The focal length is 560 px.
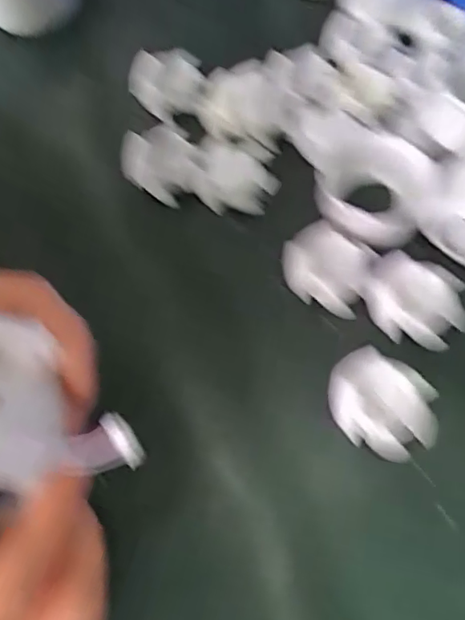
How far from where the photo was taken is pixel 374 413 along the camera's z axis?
0.829ft

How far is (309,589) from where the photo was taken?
276mm

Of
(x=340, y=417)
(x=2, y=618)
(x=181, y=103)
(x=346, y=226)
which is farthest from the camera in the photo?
(x=181, y=103)

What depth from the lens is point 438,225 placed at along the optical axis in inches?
10.89

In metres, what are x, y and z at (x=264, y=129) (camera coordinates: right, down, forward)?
(0.017, -0.098, 0.307)

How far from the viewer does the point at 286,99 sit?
31.9 centimetres

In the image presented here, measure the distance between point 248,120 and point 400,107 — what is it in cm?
8.7

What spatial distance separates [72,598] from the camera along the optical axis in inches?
6.51

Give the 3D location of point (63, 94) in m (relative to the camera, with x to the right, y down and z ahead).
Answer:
(-0.102, -0.130, 0.341)

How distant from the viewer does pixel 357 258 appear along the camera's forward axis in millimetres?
280

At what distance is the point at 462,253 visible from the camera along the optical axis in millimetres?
285

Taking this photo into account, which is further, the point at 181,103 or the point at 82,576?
the point at 181,103

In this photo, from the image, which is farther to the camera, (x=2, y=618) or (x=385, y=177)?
(x=385, y=177)

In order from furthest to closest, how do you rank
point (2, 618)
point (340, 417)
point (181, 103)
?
point (181, 103), point (340, 417), point (2, 618)

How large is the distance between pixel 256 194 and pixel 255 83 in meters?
0.067

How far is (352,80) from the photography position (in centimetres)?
32.6

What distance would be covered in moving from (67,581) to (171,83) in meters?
0.264

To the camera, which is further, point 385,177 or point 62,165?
point 62,165

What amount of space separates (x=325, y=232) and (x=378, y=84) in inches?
4.19

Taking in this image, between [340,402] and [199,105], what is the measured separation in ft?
0.603

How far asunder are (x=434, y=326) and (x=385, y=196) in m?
0.083

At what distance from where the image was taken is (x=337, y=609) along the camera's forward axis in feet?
0.875

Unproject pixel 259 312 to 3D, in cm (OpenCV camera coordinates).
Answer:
(1.5, 0.1, 30.2)
